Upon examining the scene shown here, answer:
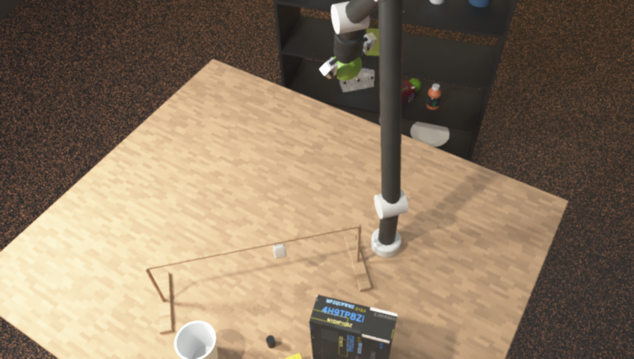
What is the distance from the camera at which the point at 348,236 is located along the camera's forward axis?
1.434 metres

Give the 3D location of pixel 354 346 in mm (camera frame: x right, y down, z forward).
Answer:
(75, 341, 1112)

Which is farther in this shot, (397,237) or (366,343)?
(397,237)

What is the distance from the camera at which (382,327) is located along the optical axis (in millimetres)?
1063

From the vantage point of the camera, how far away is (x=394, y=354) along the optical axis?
1248 mm

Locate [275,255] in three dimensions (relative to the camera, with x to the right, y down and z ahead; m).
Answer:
(-0.096, 0.176, 1.265)

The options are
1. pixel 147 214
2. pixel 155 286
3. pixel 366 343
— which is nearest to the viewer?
pixel 366 343

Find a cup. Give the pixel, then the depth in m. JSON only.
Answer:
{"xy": [197, 341], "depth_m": 1.248}

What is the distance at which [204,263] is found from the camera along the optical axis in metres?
1.411

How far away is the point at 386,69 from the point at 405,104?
56.41 inches

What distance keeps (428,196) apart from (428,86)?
111.3 centimetres

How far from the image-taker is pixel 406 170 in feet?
5.197

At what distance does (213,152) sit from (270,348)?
2.116ft

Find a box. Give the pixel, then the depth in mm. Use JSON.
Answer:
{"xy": [350, 330], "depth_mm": 1060}

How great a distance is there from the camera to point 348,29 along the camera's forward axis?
108.8cm

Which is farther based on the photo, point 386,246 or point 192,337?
point 386,246

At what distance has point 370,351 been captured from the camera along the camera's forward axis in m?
1.106

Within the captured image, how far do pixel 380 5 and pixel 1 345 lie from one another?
1.945 m

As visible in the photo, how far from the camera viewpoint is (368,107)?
7.990ft
